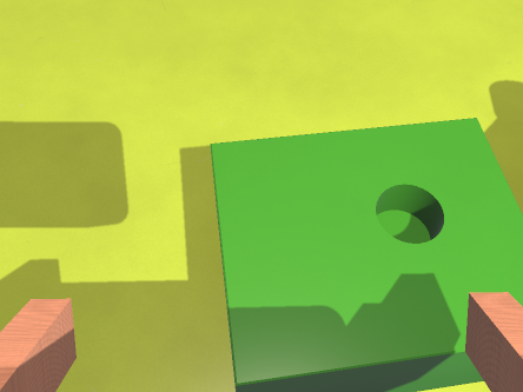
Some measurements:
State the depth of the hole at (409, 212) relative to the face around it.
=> ~0.017 meters
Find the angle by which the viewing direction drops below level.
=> ~58 deg
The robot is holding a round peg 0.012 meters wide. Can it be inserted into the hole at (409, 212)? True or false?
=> True
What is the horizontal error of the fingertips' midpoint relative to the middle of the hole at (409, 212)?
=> ~0.063 meters
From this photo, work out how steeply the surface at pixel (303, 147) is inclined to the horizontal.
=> ~0 deg
